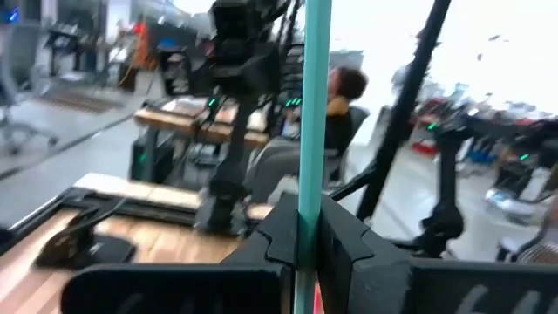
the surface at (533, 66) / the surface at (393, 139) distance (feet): 15.3
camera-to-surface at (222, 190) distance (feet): 2.2
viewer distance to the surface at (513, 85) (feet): 13.3
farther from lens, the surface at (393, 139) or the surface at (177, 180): surface at (177, 180)
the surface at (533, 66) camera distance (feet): 12.6
